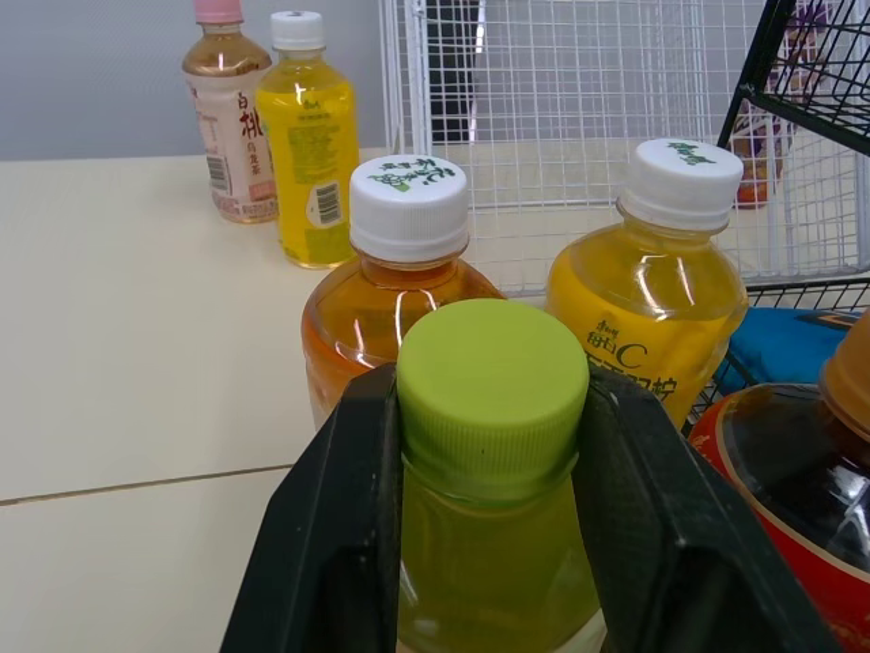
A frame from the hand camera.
### Which is further off, the green-capped bottle or the blue chip bag? Use a full sentence.
Ranking the green-capped bottle and the blue chip bag by depth, the farther comes out as the blue chip bag.

### how wide is the white cap at (409, 197), more than 4 cm? Reply YES or NO.
NO.

### Please estimate how far the blue chip bag at (783, 346) lies from the green-capped bottle at (494, 374). Use a full sentence.
The estimated distance from the green-capped bottle at (494, 374) to the blue chip bag at (783, 346) is 18.8 cm.

### Estimate how far from the lens the white cap at (409, 197) is. Use a full sentence.
The white cap at (409, 197) has a depth from the camera of 11.3 cm.

